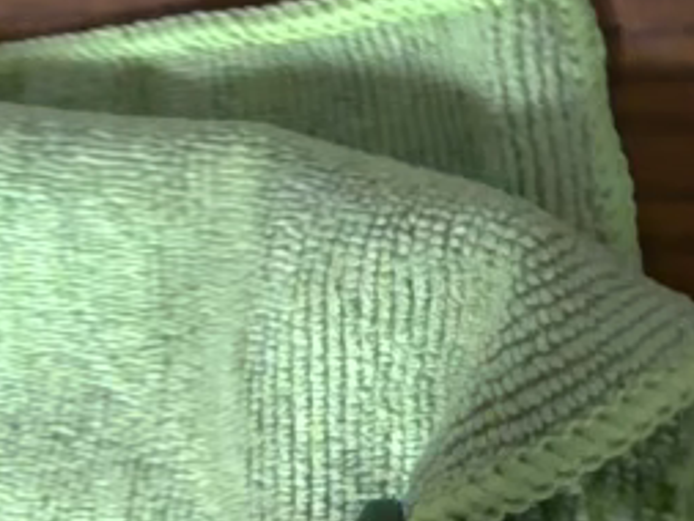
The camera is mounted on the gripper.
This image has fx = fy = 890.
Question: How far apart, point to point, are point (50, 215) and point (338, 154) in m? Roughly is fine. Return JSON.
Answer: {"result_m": 0.04}

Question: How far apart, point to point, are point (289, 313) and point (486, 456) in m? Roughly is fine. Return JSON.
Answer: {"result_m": 0.03}

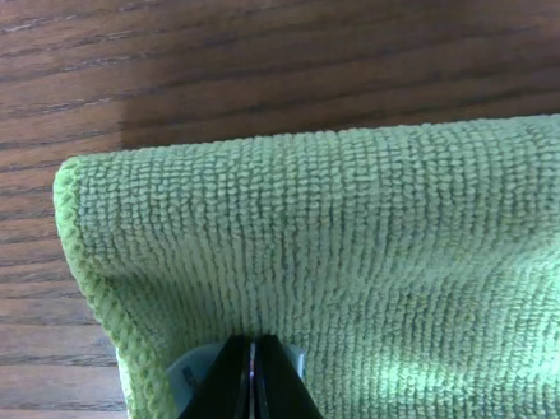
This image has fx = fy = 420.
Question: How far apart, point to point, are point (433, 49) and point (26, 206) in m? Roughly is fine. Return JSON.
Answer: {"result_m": 0.10}

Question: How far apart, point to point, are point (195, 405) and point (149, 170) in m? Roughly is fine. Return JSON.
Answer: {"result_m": 0.04}

